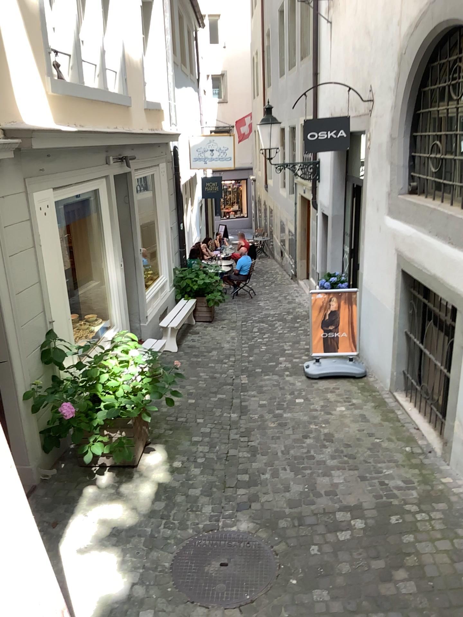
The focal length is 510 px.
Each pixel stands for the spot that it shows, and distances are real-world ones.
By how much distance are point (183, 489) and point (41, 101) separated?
354 cm

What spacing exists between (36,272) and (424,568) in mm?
3604

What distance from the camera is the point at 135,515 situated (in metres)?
3.96

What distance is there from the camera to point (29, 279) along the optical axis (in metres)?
4.16

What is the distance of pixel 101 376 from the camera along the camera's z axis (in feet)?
14.4

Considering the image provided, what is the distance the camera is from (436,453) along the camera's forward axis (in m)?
4.47

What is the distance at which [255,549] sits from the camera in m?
3.60

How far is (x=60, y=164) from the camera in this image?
4.78 metres

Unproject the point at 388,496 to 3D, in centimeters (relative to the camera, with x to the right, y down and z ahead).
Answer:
(121, 148, 400)

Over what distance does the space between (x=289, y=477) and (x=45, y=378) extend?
2271mm

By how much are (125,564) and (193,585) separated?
0.50 m

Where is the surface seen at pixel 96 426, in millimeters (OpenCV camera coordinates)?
(-1200, 1058, 4535)

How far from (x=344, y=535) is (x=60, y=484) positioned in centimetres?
232

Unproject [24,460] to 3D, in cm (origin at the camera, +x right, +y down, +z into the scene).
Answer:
(-170, 125, 420)

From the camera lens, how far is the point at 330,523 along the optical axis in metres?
3.78

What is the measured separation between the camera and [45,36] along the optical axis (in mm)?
4559

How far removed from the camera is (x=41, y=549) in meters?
2.37
